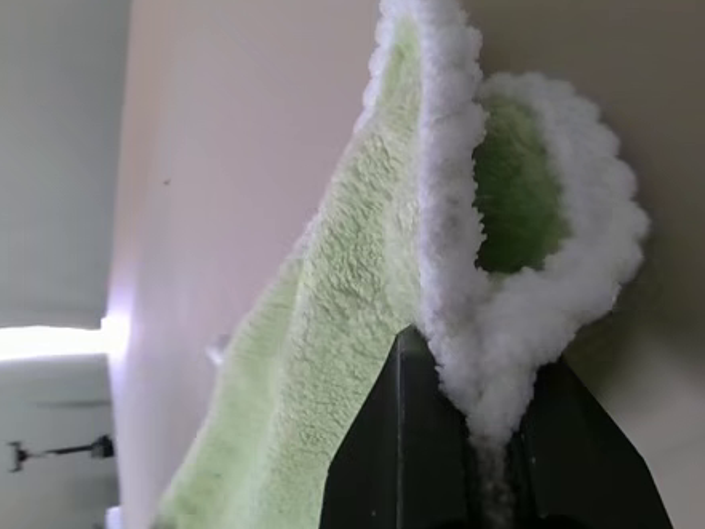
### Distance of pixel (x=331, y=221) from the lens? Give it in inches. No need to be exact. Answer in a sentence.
Pixel (x=331, y=221) sits 5 inches from the camera.

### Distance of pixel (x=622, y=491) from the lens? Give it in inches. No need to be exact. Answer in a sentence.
Pixel (x=622, y=491) sits 2 inches from the camera.

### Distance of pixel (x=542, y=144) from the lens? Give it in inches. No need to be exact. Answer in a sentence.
Pixel (x=542, y=144) sits 4 inches from the camera.

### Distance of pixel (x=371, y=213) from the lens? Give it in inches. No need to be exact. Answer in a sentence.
Pixel (x=371, y=213) sits 5 inches from the camera.

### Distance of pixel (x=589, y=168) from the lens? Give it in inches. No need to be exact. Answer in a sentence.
Pixel (x=589, y=168) sits 3 inches from the camera.

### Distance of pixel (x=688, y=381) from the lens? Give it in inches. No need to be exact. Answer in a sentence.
Pixel (x=688, y=381) sits 3 inches from the camera.

